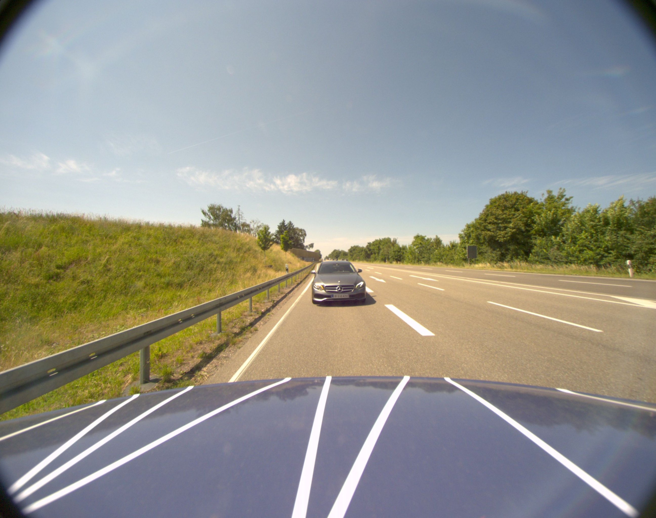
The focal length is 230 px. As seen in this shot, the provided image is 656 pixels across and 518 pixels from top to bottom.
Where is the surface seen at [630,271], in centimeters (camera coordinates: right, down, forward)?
(2083, 66, 1595)

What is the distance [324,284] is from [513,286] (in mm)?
10750

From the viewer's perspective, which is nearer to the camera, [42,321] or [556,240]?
[42,321]

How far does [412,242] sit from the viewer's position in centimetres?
5304

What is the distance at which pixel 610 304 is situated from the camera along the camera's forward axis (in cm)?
744

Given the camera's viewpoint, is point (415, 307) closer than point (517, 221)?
Yes

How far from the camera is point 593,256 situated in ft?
59.5

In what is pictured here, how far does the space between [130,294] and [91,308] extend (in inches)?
75.6

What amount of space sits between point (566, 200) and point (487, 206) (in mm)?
7091

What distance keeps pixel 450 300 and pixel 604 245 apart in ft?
63.4

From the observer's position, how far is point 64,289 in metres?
13.3

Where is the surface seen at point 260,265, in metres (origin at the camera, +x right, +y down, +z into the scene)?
(-8.19, 0.49, 27.39)

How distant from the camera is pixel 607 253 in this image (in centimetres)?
1716

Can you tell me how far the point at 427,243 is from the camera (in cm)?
4840

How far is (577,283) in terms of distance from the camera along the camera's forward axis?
12621mm

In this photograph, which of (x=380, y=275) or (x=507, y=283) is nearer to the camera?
(x=507, y=283)

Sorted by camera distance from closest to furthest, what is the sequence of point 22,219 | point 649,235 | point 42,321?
1. point 42,321
2. point 649,235
3. point 22,219

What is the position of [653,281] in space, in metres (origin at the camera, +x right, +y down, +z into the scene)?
(17.81, 1.08, 12.66)

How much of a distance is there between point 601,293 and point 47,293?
26764 mm

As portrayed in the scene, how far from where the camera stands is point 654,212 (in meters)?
15.3

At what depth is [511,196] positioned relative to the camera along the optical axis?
86.1 feet

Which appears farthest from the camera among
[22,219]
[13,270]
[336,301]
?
[22,219]

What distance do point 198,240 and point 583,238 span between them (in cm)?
3437
